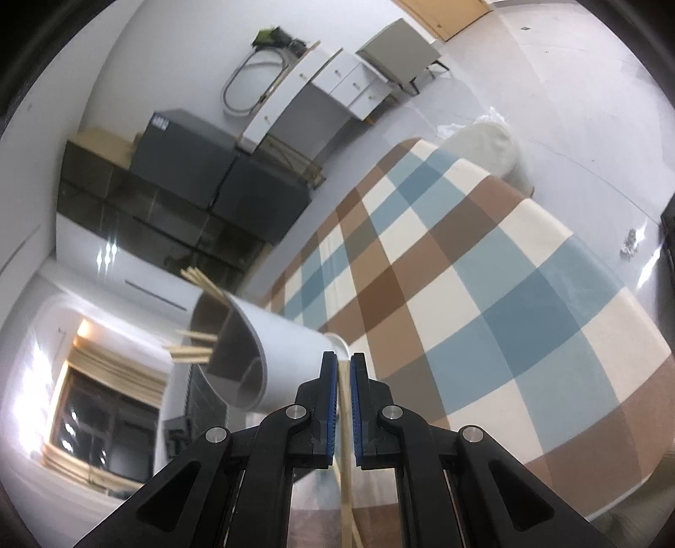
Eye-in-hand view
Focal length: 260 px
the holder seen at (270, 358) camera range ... 21.0 cm
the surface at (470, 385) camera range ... 17.5 cm
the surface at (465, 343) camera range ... 19.4 cm
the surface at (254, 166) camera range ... 151.2 cm
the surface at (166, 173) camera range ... 135.0 cm
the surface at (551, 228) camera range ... 15.9 cm
